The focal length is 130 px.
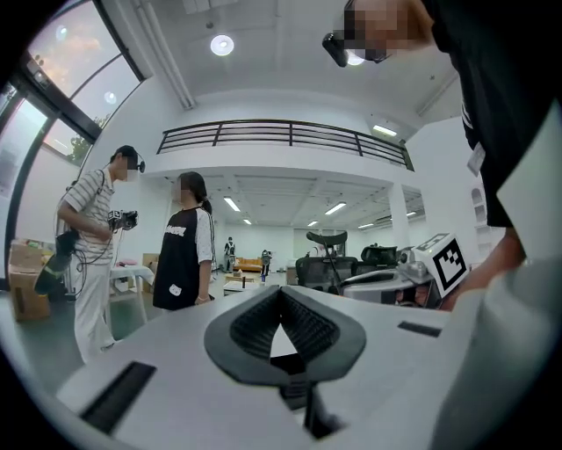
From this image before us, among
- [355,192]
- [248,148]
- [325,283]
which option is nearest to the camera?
[325,283]

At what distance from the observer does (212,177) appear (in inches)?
110.57

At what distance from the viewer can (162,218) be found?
2775 millimetres

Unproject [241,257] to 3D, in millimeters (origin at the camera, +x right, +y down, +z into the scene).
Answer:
(-1921, 1717, 6208)

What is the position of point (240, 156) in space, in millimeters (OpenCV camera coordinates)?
(-679, -1130, 2050)

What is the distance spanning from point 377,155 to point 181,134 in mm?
4614

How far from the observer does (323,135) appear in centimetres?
250.5

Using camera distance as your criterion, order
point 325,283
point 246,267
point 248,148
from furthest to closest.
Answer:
point 246,267
point 248,148
point 325,283

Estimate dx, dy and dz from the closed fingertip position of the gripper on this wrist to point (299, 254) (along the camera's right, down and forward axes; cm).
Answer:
(89.4, 148.4, 618.5)

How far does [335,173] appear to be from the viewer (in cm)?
216.8

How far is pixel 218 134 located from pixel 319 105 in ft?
8.770

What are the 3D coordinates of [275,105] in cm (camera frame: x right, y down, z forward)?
(-12.8, -294.9, 266.8)

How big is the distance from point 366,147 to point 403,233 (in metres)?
2.028

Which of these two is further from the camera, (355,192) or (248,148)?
(355,192)

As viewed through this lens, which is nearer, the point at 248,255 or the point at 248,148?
the point at 248,148

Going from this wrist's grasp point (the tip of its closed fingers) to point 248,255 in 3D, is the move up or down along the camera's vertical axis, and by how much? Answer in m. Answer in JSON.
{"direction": "down", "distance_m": 1.529}

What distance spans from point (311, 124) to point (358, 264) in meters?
2.917

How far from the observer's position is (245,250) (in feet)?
20.547

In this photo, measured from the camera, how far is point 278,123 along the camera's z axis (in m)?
2.466

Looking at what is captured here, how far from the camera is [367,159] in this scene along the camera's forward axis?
85.97 inches

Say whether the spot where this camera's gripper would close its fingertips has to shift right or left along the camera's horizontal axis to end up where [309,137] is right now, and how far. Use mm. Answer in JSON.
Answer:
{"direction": "right", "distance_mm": 606}

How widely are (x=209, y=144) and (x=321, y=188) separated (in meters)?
2.795

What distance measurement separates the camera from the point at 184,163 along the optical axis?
1.996m

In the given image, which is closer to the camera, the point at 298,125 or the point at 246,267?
the point at 298,125

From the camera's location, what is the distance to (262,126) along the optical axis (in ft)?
8.070

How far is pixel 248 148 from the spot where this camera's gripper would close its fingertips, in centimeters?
244.1

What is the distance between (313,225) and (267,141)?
4669 millimetres
